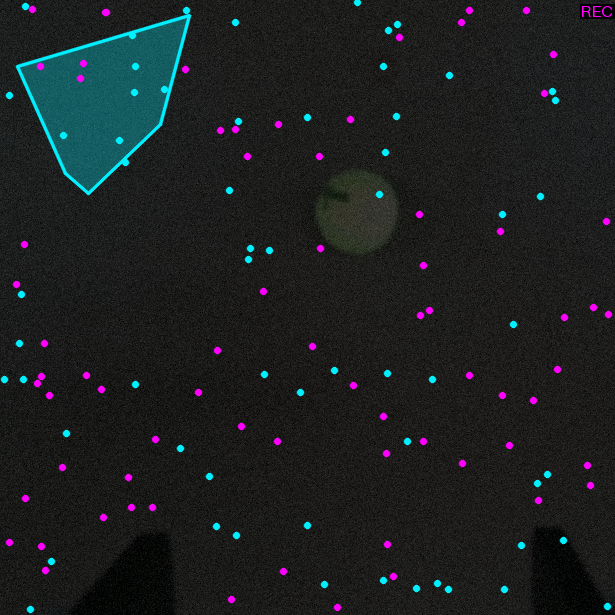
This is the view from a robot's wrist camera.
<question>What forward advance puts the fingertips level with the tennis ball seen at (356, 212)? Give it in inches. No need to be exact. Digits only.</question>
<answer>13</answer>
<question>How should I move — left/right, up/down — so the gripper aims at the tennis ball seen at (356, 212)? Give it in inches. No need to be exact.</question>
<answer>left by 1, up by 4</answer>
